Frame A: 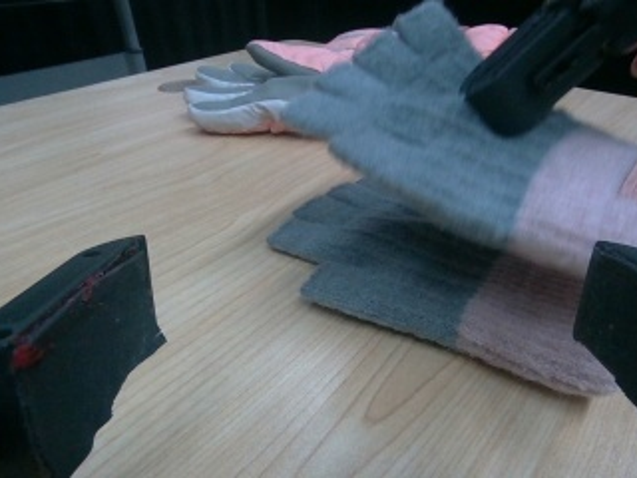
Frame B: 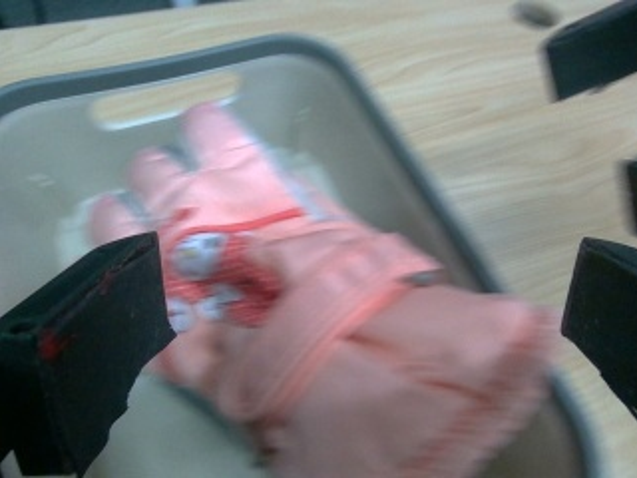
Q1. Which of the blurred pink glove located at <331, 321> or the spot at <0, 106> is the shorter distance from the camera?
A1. the blurred pink glove located at <331, 321>

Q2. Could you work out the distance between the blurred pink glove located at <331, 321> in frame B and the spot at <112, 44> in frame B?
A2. roughly 35.0 centimeters

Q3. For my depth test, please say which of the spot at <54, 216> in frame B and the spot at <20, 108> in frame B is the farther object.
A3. the spot at <54, 216> in frame B

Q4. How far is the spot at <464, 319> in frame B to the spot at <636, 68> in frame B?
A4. roughly 11.3 centimeters

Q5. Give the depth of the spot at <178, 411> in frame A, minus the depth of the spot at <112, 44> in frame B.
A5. -21.3 centimeters

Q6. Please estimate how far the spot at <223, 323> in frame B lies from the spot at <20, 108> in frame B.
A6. roughly 16.5 centimeters

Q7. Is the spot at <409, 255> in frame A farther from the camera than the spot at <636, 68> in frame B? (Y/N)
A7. Y

